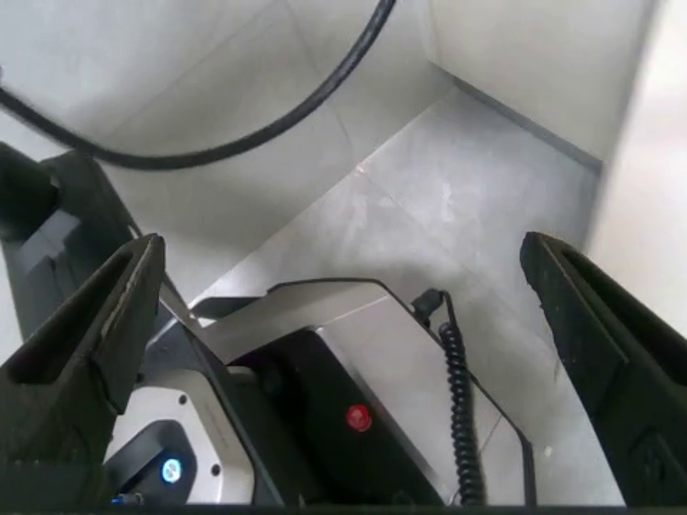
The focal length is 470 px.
Where along the depth axis is point (493, 346), counting from the camera in metres?
0.743
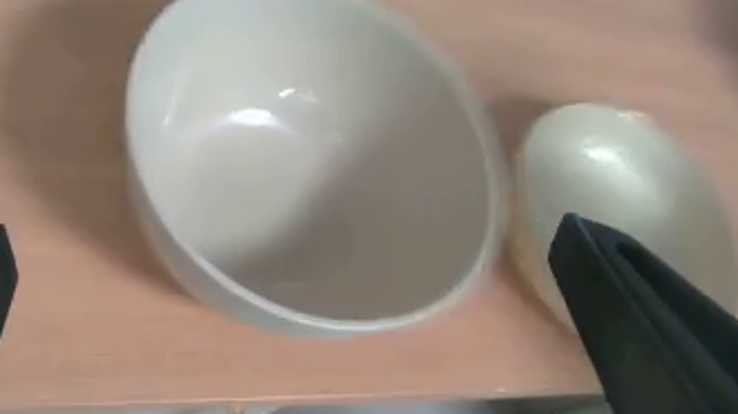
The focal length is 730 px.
Where along the depth axis is point (417, 280), counting from the camera in metres?
0.265
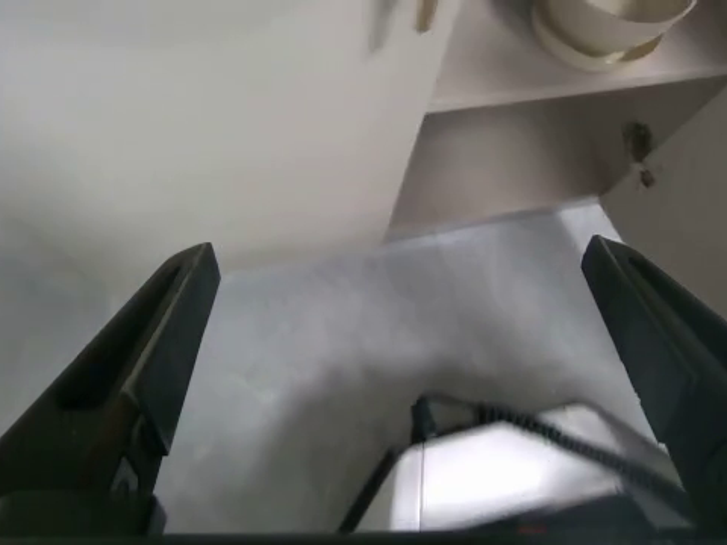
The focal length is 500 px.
Where along the depth axis is point (718, 197), counting from the camera in metres?
0.586
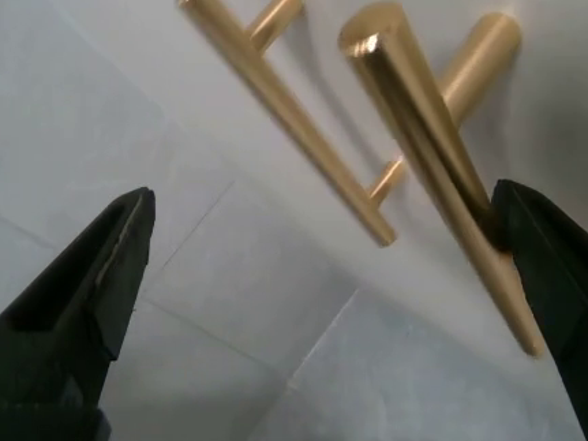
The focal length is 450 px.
Where along the depth axis is point (216, 255), counting from the camera in metres?
0.642
